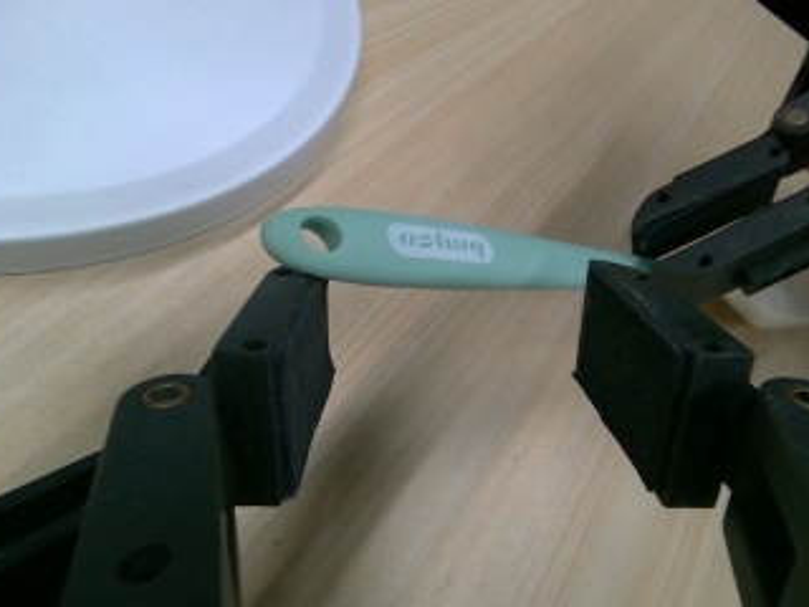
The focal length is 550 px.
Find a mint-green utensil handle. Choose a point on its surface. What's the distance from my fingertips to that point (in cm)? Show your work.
Where the fingertips would meet: pixel (468, 313), depth: about 11.2 cm
Mint-green utensil handle: pixel (441, 251), depth: about 10.0 cm
Ahead = object depth - fingertip depth = 10.0 - 11.2 = -1.2 cm
Right of the fingertips: about -0.6 cm
Down from the fingertips: about -1.1 cm
Straight-line distance = sqrt(ahead^2 + right^2 + down^2) = sqrt((-1.2)^2 + (-0.6)^2 + (-1.1)^2) = 1.7 cm
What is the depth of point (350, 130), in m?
0.178
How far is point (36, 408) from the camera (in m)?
0.110
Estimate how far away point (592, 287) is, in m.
0.097
